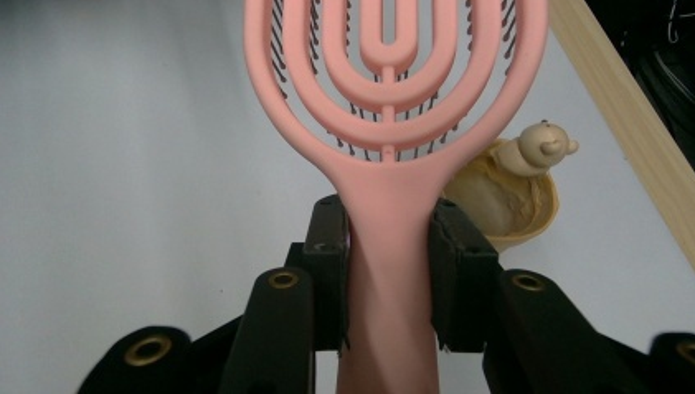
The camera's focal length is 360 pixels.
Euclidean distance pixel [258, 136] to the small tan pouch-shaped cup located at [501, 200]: 18.5 centimeters
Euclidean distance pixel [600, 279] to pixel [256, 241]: 27.1 centimeters
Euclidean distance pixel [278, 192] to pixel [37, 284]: 16.1 centimeters
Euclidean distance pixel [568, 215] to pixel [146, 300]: 32.8 centimeters
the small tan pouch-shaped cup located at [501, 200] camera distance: 24.6 centimeters
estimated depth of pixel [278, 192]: 26.9 centimeters
